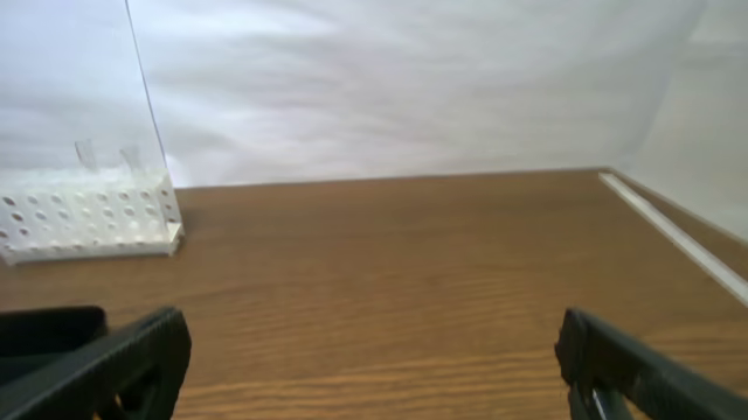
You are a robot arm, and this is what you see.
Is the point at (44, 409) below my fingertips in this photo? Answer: Yes
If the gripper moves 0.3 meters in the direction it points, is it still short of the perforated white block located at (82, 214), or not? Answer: No
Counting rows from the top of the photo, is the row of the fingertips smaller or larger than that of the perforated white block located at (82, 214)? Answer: Larger
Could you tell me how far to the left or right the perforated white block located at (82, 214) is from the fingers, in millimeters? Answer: 335 millimeters left
